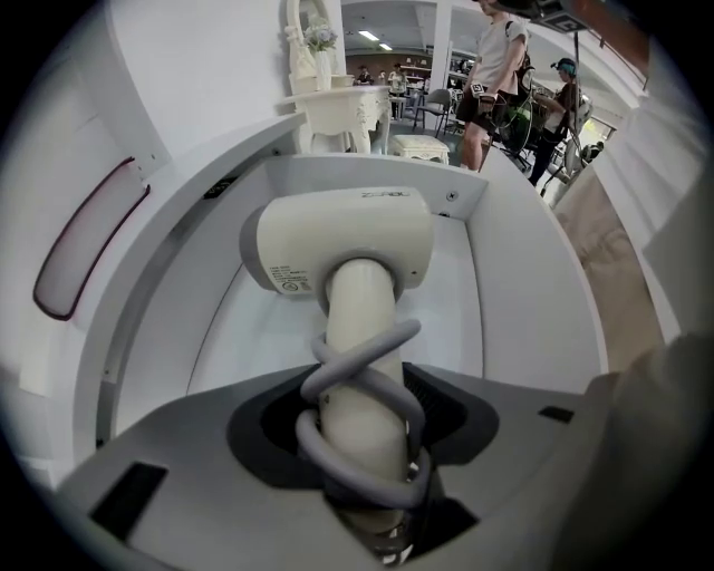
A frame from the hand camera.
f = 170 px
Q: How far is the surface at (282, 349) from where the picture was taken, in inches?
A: About 5.6 in from the camera.
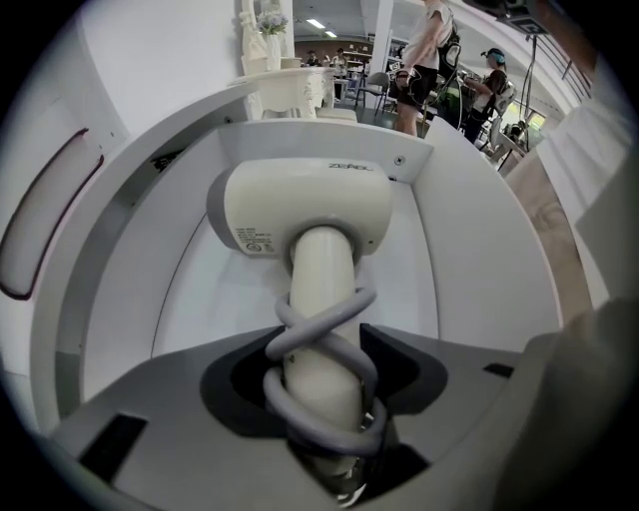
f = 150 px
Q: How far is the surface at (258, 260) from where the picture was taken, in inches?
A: About 5.6 in from the camera.
